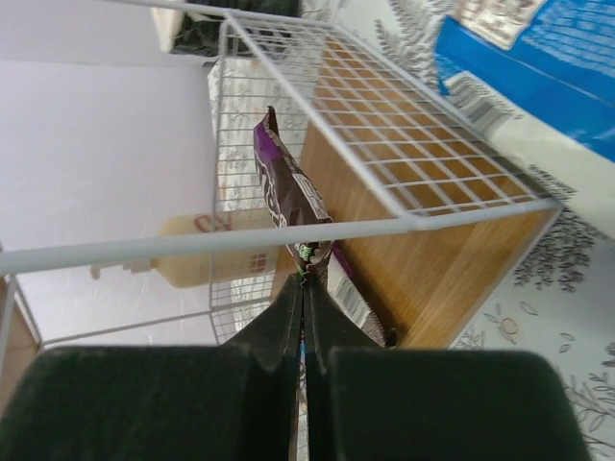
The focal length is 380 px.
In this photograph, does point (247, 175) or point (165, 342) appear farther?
point (165, 342)

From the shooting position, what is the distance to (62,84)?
0.560 m

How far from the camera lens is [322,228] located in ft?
0.306

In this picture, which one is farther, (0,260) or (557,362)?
(557,362)

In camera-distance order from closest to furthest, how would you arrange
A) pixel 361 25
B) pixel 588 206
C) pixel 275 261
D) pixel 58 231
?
1. pixel 588 206
2. pixel 361 25
3. pixel 275 261
4. pixel 58 231

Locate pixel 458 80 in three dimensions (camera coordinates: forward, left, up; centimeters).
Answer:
(14.8, -6.0, 6.1)

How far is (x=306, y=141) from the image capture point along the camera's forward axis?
0.304 metres

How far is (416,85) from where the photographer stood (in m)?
0.201

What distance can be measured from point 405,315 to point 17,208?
0.588m

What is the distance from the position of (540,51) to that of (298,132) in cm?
22.9

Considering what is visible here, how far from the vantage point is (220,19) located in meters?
0.287

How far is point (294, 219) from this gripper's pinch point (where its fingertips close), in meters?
0.032

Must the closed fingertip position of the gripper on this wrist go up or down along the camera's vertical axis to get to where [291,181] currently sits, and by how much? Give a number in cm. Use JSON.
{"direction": "up", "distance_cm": 3.8}

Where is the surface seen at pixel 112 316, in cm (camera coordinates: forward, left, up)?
(61.3, 31.9, -13.4)

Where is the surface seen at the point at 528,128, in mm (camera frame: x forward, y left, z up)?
(125, -74, 36)

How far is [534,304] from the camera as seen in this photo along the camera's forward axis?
0.160 meters

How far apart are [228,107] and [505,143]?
0.466 meters

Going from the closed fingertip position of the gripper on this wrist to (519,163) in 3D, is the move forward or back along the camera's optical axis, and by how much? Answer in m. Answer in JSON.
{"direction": "back", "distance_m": 0.020}

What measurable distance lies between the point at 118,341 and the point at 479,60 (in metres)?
0.657

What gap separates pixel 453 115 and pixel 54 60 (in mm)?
611

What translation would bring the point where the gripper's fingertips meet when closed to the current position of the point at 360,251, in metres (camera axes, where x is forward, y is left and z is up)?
(0.103, -0.037, 0.008)

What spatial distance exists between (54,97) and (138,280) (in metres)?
0.306

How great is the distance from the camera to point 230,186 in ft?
1.868

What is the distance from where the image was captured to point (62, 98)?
56.1cm

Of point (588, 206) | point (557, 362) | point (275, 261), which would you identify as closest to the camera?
point (588, 206)

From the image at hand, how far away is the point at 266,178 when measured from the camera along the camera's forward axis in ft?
0.486

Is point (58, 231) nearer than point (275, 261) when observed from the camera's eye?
No
